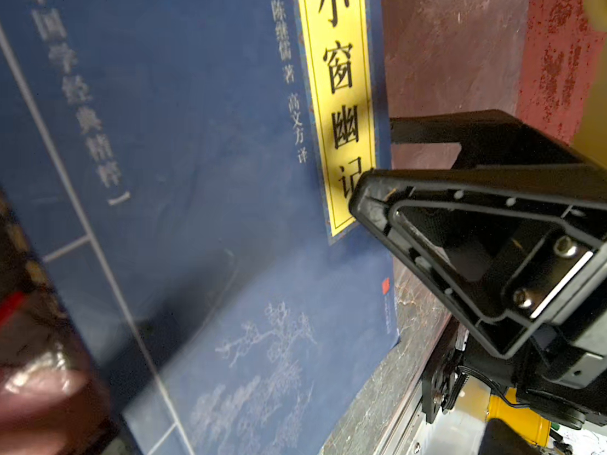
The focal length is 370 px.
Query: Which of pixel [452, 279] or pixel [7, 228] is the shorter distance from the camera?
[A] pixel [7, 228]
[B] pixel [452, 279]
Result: [A]
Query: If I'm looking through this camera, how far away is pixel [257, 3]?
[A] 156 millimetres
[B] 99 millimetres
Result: [B]
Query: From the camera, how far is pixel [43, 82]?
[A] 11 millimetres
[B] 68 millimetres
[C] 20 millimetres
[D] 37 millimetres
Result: [B]
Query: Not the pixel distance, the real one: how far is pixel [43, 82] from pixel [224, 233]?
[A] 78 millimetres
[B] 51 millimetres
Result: [B]
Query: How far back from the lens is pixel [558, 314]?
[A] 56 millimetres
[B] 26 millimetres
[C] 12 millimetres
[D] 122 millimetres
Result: [D]
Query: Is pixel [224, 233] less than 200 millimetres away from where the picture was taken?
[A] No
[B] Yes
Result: [B]
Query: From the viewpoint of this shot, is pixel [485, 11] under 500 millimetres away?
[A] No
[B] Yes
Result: [B]
